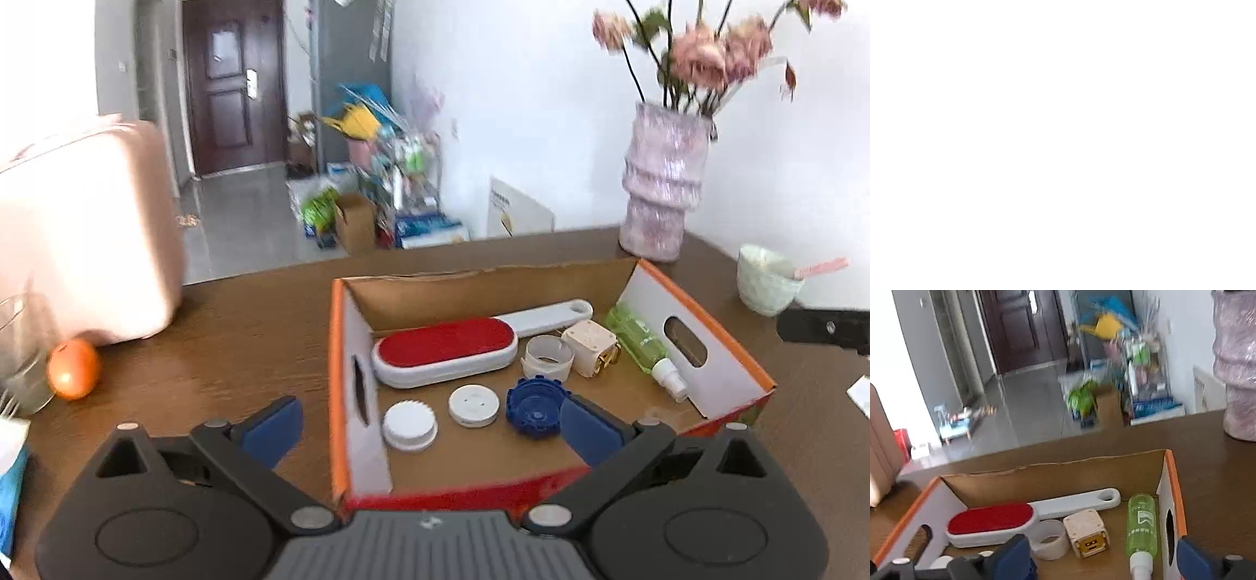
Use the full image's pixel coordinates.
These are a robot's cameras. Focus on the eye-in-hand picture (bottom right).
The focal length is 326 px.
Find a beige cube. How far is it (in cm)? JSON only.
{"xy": [1086, 533], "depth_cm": 34.0}
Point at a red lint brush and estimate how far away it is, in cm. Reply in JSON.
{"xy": [992, 520], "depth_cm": 39.4}
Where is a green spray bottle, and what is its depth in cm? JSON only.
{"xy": [1140, 533], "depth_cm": 33.0}
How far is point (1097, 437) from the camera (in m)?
0.610
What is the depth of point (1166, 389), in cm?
207.3
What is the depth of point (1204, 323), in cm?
120.4
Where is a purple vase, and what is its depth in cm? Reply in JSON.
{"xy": [1254, 376], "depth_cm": 43.1}
